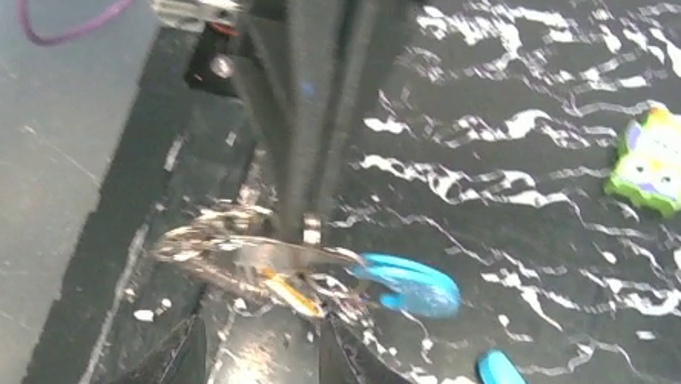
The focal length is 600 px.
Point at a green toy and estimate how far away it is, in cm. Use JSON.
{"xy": [660, 149], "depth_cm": 43.3}
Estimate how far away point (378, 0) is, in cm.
17.4
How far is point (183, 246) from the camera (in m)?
0.22
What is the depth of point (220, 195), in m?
0.51
